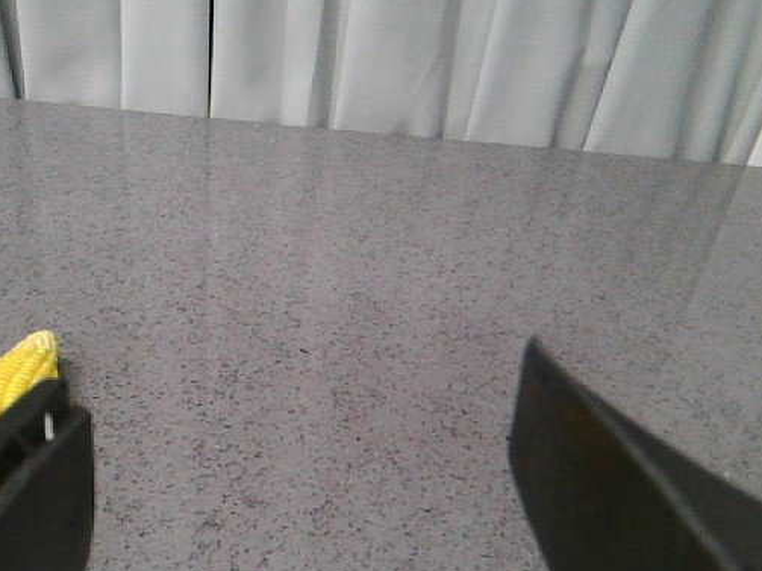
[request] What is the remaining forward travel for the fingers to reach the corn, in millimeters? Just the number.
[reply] 232
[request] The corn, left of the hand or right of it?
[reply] left
